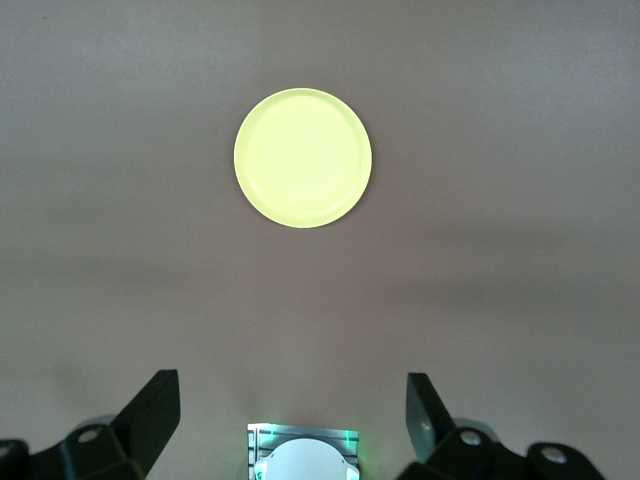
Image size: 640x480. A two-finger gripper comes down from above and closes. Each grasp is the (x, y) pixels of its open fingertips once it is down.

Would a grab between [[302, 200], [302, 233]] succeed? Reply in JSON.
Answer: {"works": true}

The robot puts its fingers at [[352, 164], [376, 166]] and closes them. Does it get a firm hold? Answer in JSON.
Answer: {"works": true}

